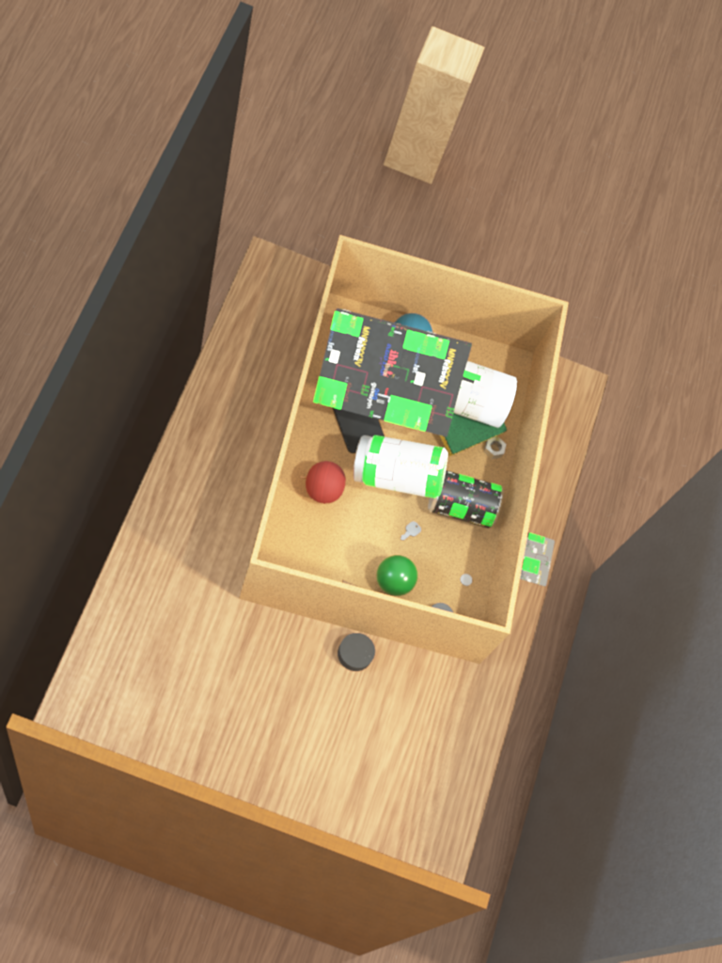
(1) Depth of the surface at (x=488, y=652) from the viewer in centimetres? Roughly is fine. Number only.
Solution: 206
(2) What distance separates the card located at (x=537, y=559) from the jar located at (x=400, y=465) in centimetres? Roughly is fine. Number only.
Solution: 31
(3) How far does the camera sit from the nut located at (x=494, y=453) in centimetres? Roughly is fine. Number only.
Solution: 225
(4) Tell me if the card located at (x=537, y=559) is beyond 340 cm from the camera.
Solution: No.
(5) How far does the camera sit from the can located at (x=468, y=499) in centimetres? Roughly is fine. Number only.
Solution: 215
(6) Find the distance between the jar located at (x=400, y=465) and the camera. (in centimetres) Roughly is fine. Number only.
Solution: 208
